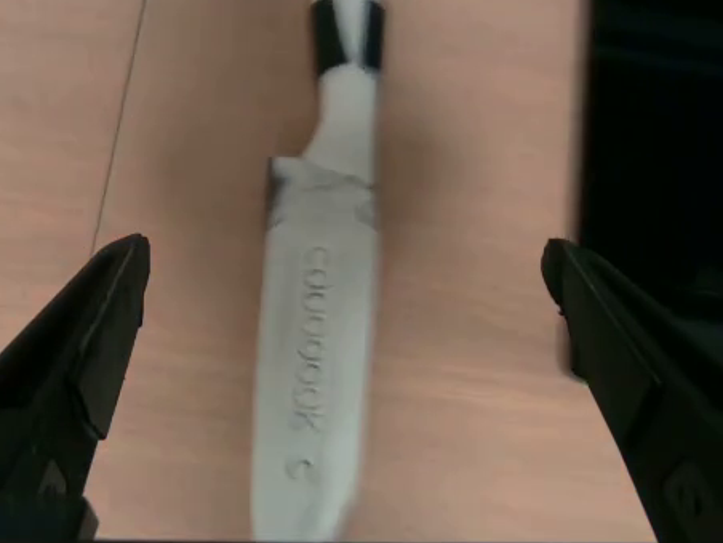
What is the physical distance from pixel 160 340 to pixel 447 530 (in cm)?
13.3

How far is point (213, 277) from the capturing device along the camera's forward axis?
0.208 meters

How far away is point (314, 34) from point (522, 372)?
16.6 cm

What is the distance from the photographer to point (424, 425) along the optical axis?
21.0cm

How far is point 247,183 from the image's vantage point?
0.217 meters

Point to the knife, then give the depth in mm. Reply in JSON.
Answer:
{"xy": [320, 298], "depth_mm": 199}

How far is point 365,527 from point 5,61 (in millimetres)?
244

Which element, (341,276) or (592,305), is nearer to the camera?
(592,305)

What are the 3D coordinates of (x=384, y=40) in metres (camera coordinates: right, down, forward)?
(0.010, -0.104, 0.237)

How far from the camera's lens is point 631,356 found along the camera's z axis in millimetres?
98

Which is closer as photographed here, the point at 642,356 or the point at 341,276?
the point at 642,356

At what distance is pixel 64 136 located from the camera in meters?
0.209

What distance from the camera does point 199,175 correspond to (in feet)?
0.704

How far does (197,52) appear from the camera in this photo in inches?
8.81

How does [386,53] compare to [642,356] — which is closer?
[642,356]

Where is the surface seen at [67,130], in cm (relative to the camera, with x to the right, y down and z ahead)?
(-12.4, -6.0, 21.0)

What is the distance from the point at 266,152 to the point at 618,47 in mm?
169

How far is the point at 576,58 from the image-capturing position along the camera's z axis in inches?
9.74
